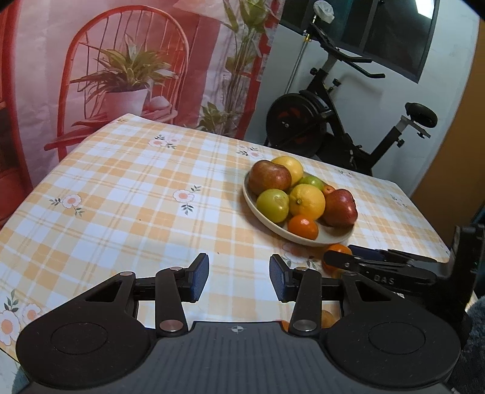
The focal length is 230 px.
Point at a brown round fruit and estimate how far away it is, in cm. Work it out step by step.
Location: (266, 175)
Edge pixels: (248, 180), (289, 172)
Size in the image = √((289 - 248)² + (180 - 172)²) = 42 px
True size ≈ 6.5 cm
Distance from the camera = focal length × true size / size in the image = 230 × 6.5 / 42 = 35.6 cm
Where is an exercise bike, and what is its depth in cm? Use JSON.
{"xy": [299, 118], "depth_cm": 137.7}
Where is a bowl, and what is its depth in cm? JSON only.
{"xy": [329, 235], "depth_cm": 32.9}
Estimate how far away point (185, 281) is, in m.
0.10
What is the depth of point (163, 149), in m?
0.42
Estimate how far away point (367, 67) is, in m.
1.16
